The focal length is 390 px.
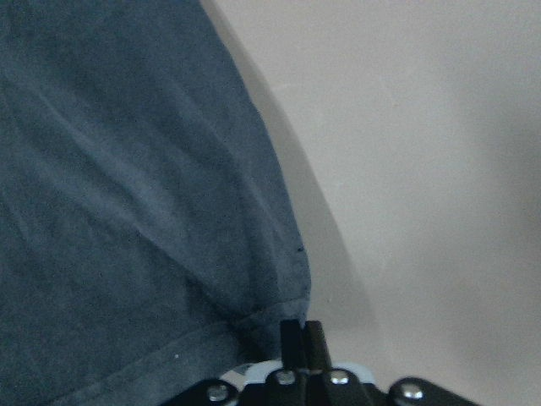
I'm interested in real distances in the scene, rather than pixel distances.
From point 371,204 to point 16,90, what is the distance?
0.18 m

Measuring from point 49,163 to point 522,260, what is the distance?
22.1 cm

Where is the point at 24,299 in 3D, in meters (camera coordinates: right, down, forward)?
(-0.114, 0.045, 0.180)

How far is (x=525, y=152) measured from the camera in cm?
17.5

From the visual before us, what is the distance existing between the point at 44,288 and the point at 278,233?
112mm

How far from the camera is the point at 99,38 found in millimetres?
196

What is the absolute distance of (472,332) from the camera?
0.556ft

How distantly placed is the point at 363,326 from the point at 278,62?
0.13 m

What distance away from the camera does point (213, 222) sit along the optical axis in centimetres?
18.0

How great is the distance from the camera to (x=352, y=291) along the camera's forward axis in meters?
0.18

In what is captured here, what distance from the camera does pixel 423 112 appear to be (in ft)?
0.59

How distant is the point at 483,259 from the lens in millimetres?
170

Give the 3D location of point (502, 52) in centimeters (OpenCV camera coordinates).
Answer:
(10.8, -7.0, 18.2)

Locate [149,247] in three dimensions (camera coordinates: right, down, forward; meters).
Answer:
(-0.056, 0.021, 0.180)

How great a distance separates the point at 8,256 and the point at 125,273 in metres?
0.06

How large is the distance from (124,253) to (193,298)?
0.04 meters

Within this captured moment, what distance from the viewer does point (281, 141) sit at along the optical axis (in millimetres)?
188

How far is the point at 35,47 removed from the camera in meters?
0.20
